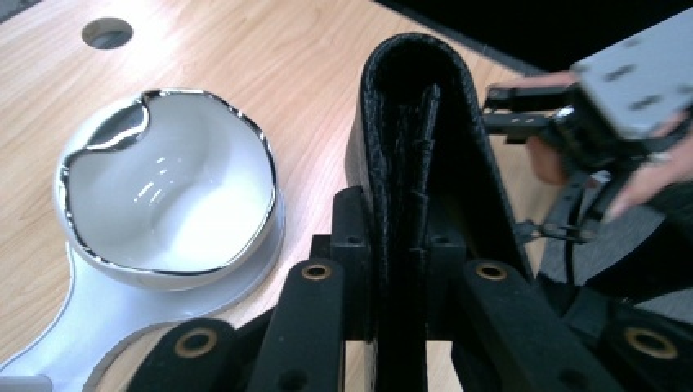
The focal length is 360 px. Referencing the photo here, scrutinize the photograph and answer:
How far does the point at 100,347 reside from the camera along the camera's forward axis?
0.803ft

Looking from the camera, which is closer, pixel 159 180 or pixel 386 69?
pixel 386 69

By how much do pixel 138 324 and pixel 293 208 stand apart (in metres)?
0.150

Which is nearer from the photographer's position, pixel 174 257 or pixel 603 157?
pixel 603 157

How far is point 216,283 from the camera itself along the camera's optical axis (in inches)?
10.85

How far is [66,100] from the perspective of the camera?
34.1 cm

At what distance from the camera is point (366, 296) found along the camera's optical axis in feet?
0.266

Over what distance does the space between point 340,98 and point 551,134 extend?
0.717 ft

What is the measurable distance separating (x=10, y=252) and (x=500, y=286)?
0.357 meters

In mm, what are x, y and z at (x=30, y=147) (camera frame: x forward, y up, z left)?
(314, 43, 283)

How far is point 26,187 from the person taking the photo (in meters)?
0.298

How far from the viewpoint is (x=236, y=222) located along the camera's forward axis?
0.292 m

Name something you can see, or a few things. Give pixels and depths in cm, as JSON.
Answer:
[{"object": "case", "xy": [425, 139], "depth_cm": 8.9}]

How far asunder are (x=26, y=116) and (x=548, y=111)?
1.499 feet

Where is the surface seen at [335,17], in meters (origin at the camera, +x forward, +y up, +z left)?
(0.458, 0.232, 0.014)

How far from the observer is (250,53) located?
40.6cm

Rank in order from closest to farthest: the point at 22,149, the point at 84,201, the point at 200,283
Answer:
the point at 84,201 < the point at 200,283 < the point at 22,149

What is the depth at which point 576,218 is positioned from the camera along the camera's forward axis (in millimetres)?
244
